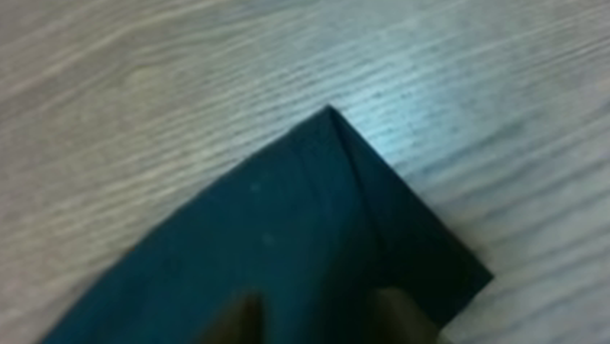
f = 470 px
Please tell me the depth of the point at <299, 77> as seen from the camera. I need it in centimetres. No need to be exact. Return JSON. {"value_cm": 20}
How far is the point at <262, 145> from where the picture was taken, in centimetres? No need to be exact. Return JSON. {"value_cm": 21}
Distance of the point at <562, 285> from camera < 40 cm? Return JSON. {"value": true}
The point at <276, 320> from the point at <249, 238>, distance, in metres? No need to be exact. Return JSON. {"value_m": 0.04}
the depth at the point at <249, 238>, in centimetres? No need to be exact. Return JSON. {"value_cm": 20}
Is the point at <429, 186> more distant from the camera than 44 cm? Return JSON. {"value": false}
